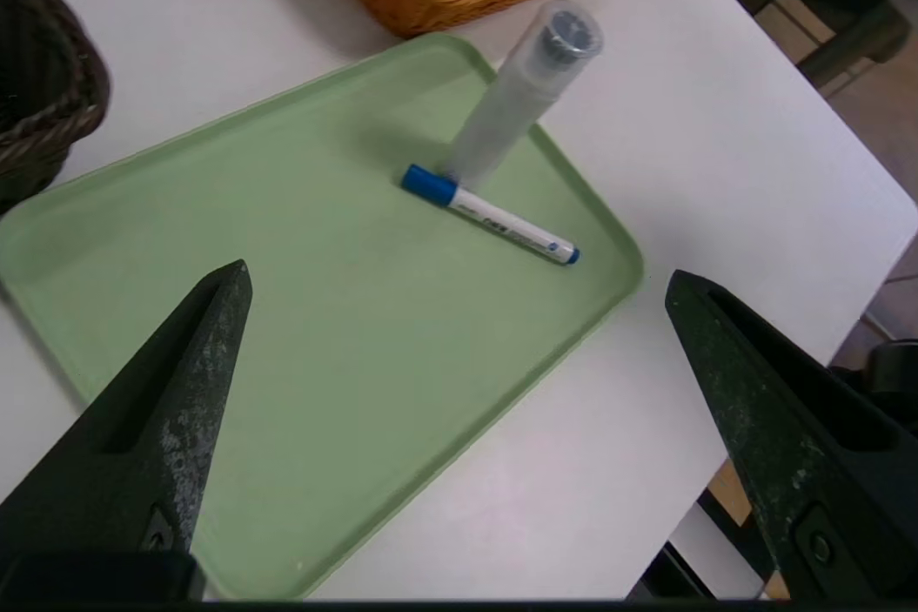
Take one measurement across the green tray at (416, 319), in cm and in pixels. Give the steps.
Actual span ≈ 27.0 cm
Opposite edges: (216, 121), (454, 457)
Span in pixels = √((454 - 216)² + (457 - 121)²) = 412 px
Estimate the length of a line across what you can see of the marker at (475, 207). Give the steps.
Actual span ≈ 14.5 cm
Opposite edges: (405, 174), (579, 257)
Span in pixels = √((579 - 405)² + (257 - 174)²) = 193 px
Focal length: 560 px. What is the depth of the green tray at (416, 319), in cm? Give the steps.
Distance from the camera = focal length · actual span / span in pixels = 560 · 27.0 / 412 = 36.7 cm
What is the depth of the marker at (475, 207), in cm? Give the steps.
Distance from the camera = focal length · actual span / span in pixels = 560 · 14.5 / 193 = 42.1 cm
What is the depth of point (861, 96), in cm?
194.0
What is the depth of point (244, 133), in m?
0.385
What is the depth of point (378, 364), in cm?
35.7
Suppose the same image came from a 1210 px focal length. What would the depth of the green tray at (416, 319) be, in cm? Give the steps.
Distance from the camera = focal length · actual span / span in pixels = 1210 · 27.0 / 412 = 79.3 cm
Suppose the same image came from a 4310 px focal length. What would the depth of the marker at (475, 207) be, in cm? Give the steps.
Distance from the camera = focal length · actual span / span in pixels = 4310 · 14.5 / 193 = 323.8 cm
